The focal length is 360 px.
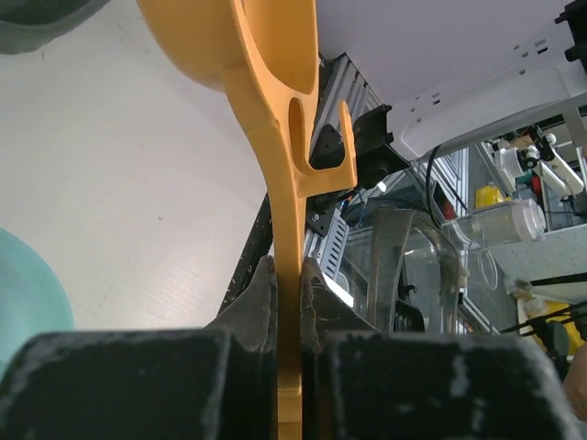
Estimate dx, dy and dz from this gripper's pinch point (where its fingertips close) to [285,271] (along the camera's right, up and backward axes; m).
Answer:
(-0.001, 0.002, 0.034)

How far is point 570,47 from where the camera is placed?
321 millimetres

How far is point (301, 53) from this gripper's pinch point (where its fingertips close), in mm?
89

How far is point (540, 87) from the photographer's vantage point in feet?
1.124

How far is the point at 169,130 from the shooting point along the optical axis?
396 mm

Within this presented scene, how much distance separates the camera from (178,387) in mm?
31

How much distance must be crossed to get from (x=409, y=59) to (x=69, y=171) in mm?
646

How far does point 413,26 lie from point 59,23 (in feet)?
1.952

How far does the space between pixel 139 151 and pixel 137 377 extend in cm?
37.4

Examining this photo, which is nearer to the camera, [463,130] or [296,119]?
[296,119]

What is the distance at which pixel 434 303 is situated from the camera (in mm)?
733

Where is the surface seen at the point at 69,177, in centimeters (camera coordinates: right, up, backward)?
(-20.0, 3.8, -31.2)

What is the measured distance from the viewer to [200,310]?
14.65 inches

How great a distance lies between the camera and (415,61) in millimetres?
711

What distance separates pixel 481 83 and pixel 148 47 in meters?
0.369

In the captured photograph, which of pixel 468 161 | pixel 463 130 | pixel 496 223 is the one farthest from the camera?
pixel 468 161

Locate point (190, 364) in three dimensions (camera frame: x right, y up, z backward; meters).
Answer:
(-0.010, -0.013, -0.032)

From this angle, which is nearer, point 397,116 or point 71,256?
point 71,256

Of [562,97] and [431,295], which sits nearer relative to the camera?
[562,97]

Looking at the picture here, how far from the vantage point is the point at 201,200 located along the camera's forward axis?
40.5cm

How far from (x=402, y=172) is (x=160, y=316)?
58.9 centimetres

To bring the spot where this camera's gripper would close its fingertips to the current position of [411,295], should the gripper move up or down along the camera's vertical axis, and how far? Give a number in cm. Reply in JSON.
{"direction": "down", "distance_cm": 12.1}

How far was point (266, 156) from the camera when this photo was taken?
105 mm

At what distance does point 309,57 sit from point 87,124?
27.5cm

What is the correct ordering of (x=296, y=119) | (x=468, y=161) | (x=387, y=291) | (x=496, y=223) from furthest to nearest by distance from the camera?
(x=468, y=161), (x=496, y=223), (x=387, y=291), (x=296, y=119)

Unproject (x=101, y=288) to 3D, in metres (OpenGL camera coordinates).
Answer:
(-0.170, -0.059, -0.309)

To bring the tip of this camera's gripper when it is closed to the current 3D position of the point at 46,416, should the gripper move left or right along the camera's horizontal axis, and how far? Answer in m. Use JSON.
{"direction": "left", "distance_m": 0.018}
